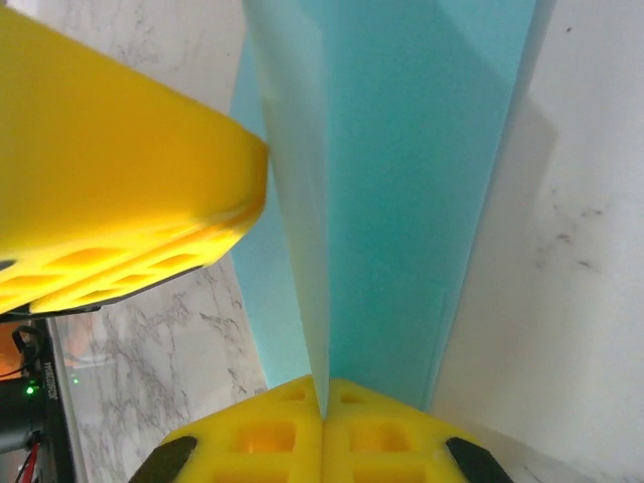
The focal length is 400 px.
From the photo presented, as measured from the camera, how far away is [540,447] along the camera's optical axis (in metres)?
0.065

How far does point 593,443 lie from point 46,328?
451mm

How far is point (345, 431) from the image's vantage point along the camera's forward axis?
2.62 inches

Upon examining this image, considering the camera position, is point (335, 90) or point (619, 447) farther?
point (335, 90)

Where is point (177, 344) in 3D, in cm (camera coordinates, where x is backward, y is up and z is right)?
(-17.0, -4.3, -6.2)

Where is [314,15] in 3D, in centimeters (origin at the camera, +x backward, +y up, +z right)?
(-11.0, 6.4, -0.2)

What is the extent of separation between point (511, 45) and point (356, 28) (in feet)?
0.129

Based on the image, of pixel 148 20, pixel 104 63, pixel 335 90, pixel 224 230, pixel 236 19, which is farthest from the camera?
pixel 148 20

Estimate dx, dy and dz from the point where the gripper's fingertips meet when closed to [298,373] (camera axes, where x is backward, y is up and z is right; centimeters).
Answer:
(-1.9, 0.0, -0.7)

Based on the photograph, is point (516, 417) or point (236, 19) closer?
point (516, 417)

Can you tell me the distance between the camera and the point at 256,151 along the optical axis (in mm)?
68

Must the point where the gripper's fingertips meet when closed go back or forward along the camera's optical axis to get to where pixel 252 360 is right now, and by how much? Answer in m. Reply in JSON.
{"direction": "forward", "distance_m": 0.036}

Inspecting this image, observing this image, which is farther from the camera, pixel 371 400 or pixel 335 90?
pixel 335 90

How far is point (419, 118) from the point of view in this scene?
8.3 centimetres

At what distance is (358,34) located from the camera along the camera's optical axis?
0.095m

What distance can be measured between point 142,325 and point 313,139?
146 mm

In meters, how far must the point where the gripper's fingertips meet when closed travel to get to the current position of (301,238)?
0.043

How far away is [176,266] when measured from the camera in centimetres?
8.9

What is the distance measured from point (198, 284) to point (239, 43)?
0.303 feet

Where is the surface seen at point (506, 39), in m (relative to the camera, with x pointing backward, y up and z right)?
(-0.072, 0.037, 0.034)

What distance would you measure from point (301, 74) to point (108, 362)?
0.217m

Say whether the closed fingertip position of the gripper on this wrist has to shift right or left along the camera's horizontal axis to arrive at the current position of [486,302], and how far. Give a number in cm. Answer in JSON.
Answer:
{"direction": "right", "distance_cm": 3.0}

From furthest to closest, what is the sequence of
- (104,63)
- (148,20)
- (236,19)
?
1. (148,20)
2. (236,19)
3. (104,63)

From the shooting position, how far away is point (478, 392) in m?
0.074

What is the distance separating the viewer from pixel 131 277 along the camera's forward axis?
0.294ft

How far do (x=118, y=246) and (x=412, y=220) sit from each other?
5.7 centimetres

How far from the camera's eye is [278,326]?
0.392 ft
